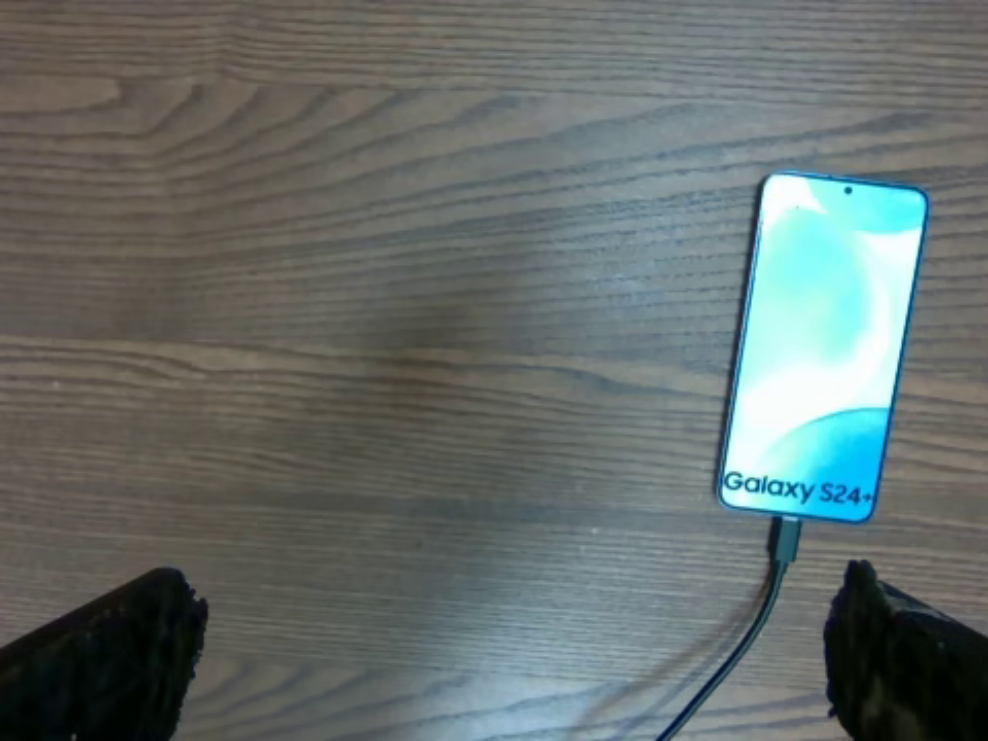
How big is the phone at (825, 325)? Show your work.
True size ≈ 15.7 cm
Edges: (797, 515), (848, 180)
Apparent size = sqrt((848 - 797)^2 + (515 - 180)^2) = 339 px
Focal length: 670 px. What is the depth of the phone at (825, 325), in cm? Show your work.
Distance from the camera = focal length * true size / apparent size = 670 * 15.7 / 339 = 31.0 cm
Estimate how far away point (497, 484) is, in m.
0.327
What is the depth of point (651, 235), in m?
0.312
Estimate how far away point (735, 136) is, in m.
0.307
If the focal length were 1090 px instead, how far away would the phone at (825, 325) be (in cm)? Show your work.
Distance from the camera = focal length * true size / apparent size = 1090 * 15.7 / 339 = 50.5 cm
